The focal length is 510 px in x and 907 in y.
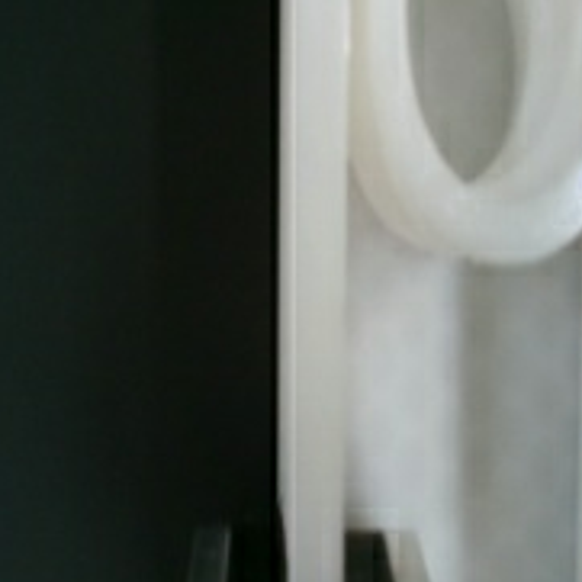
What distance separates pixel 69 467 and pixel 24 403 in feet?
0.040

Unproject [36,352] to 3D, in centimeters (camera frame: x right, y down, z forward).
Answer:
(-5.4, 0.7, 10.6)

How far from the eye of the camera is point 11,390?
10.6cm

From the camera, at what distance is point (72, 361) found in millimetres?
106

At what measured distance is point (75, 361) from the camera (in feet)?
0.349

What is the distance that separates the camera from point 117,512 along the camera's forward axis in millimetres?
108

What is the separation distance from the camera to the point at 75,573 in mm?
109

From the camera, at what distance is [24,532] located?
0.108 m

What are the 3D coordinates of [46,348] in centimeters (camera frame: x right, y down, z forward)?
(-5.2, 0.7, 10.6)

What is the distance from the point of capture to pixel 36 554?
108 millimetres

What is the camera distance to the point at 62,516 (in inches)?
4.25

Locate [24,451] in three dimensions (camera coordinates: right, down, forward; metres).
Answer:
(-0.057, 0.019, 0.107)

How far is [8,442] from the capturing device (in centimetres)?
10.7
